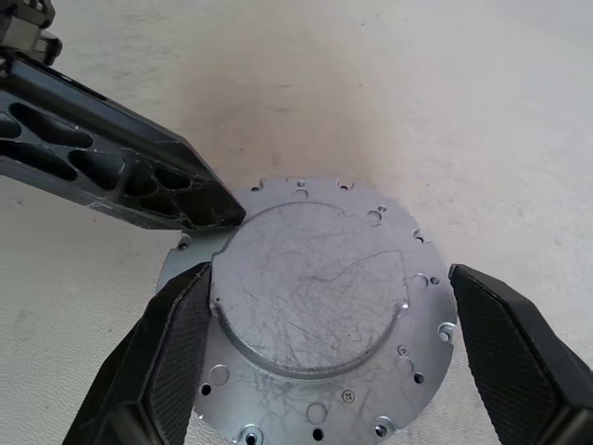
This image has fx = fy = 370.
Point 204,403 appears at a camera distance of 0.09 m.
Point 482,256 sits 0.15 m from the camera.
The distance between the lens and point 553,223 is 0.16 m.
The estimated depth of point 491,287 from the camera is 0.08 m.
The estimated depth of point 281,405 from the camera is 0.08 m.
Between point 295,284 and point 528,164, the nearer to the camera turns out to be point 295,284.
